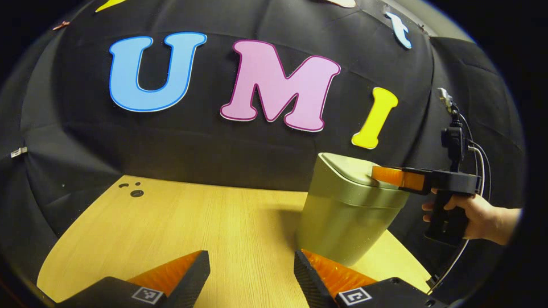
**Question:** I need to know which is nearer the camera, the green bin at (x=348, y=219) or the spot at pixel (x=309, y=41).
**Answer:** green bin at (x=348, y=219)

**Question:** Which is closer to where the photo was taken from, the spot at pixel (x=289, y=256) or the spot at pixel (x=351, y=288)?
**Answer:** spot at pixel (x=351, y=288)

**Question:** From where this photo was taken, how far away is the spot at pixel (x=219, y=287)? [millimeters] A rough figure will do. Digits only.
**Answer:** 270

